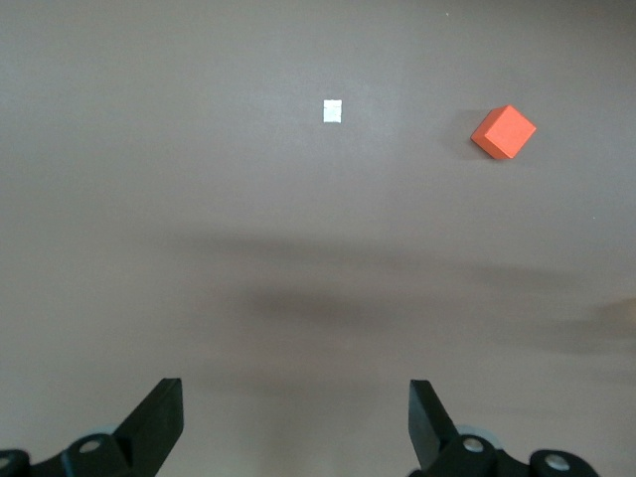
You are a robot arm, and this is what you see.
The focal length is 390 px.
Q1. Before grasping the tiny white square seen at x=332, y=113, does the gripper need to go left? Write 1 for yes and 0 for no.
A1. 0

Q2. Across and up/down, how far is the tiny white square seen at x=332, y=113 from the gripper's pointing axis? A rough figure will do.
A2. 3 centimeters right, 21 centimeters up

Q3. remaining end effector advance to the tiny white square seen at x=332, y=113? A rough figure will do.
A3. Roughly 38 centimeters

